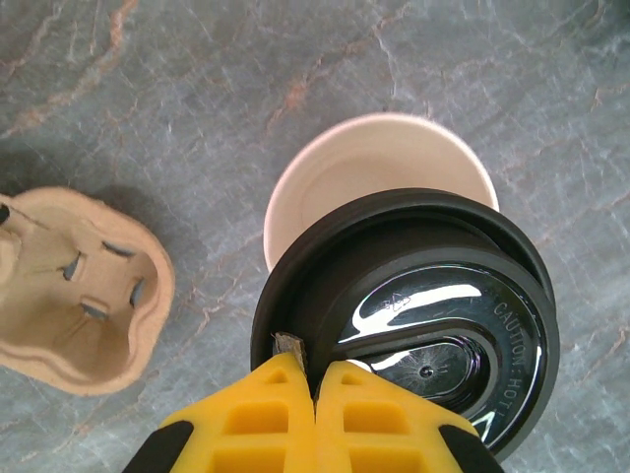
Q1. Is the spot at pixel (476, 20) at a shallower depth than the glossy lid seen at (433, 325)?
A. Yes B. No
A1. B

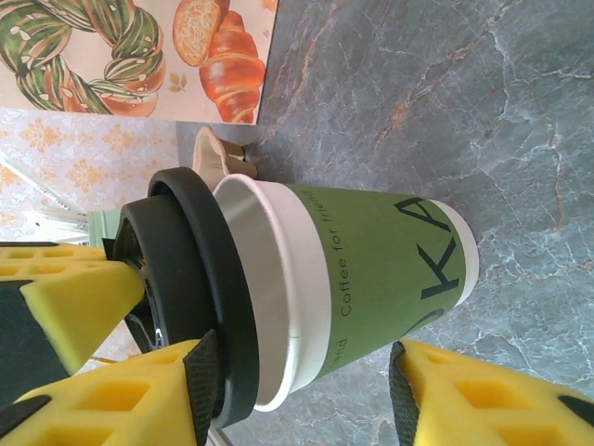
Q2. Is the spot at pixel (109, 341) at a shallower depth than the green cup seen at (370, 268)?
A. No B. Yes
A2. A

